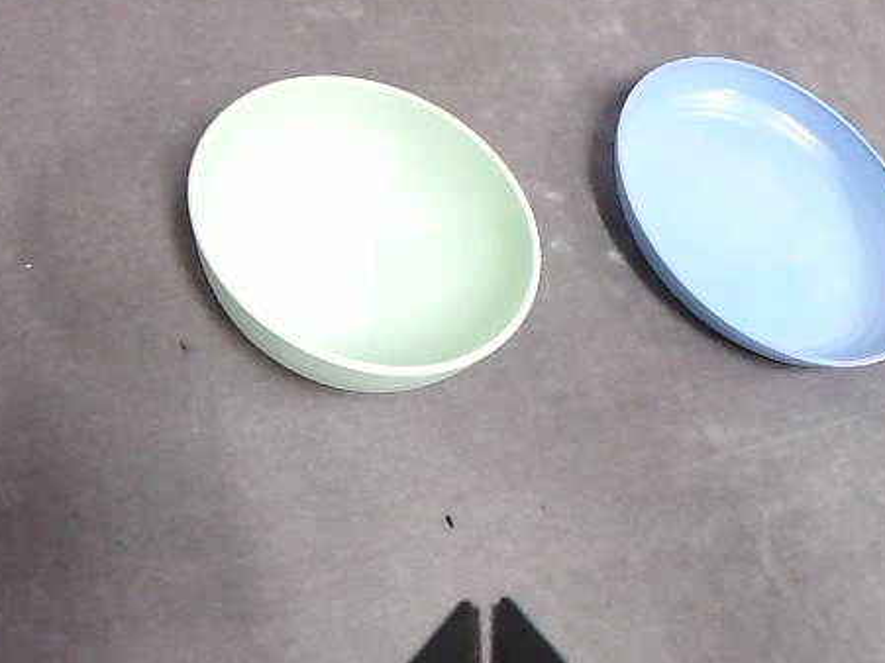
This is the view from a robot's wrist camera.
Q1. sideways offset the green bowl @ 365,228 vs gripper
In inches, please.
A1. Looks like 2.1 inches left.

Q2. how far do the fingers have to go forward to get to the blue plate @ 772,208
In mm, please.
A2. 417 millimetres forward.

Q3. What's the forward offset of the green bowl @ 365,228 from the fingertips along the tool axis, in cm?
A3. That'd be 29.0 centimetres.

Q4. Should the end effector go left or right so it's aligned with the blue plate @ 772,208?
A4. Right, I think.

